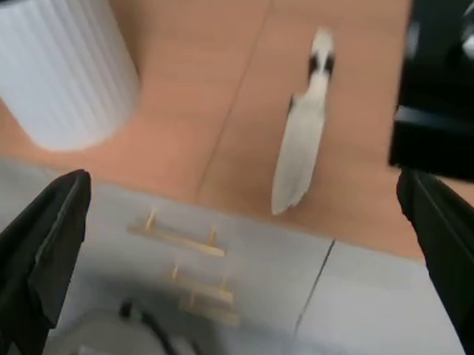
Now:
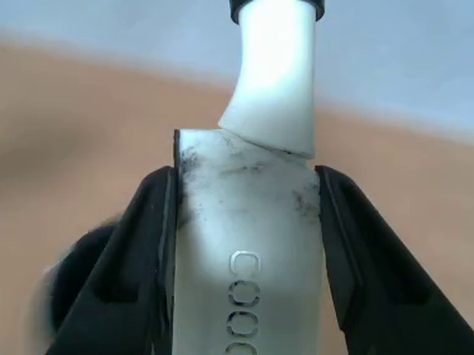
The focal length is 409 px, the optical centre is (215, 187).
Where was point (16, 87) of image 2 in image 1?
out of view
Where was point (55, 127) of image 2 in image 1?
out of view
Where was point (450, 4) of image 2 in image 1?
out of view
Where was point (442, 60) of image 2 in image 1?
out of view
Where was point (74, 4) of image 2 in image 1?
out of view
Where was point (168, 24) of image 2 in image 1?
out of view
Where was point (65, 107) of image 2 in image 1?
out of view
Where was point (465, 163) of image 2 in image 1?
out of view
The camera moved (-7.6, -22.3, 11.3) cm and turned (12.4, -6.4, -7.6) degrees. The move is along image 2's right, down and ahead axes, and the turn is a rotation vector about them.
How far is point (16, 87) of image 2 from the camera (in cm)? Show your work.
Match in image 1: out of view, so can't triangulate
Depth by eye ≈ 87.9 cm
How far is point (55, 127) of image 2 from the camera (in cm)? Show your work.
Match in image 1: out of view, so can't triangulate
Depth by eye ≈ 76.6 cm
